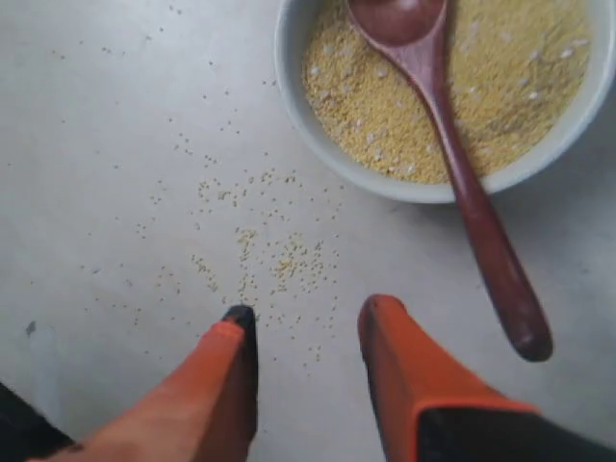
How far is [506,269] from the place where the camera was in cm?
16.8

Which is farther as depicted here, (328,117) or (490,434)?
(328,117)

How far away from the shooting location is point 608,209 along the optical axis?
0.22m

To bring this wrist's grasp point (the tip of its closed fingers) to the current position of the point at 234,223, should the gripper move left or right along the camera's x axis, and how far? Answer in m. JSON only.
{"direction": "left", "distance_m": 0.042}

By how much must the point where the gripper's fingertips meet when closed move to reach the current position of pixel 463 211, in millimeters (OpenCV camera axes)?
(57, -34, 58)

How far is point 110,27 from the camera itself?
27.7cm

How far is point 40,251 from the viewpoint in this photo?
0.971 ft

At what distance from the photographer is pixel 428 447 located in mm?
69

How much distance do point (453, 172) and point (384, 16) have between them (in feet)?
0.23

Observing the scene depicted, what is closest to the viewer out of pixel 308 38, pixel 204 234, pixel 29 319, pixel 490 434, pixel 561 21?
pixel 490 434

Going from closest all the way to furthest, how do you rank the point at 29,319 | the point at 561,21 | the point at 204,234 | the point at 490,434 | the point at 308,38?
the point at 490,434 < the point at 561,21 < the point at 308,38 < the point at 204,234 < the point at 29,319

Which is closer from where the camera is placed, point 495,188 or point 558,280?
point 495,188

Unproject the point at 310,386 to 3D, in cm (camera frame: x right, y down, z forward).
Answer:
(0.2, 9.4, 25.5)

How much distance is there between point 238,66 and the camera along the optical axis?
0.26 meters

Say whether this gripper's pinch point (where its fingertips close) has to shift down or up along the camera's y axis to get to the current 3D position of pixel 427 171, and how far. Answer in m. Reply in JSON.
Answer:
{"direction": "up", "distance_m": 0.049}

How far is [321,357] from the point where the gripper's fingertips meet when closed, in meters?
0.14

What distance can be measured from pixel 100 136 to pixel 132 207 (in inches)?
1.83

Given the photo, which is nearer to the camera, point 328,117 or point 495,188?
point 495,188

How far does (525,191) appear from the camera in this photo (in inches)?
8.86

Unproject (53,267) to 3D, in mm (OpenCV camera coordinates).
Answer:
(-156, 34, 294)

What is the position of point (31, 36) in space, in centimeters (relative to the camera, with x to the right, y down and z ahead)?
(-16.7, -10.6, 29.0)

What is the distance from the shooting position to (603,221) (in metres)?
0.22

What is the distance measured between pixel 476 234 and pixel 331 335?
10.8 centimetres

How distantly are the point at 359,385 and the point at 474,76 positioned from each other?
16.1 centimetres

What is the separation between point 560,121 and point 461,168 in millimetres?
40

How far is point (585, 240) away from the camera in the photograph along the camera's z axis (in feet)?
0.72

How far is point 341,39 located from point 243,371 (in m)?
0.16
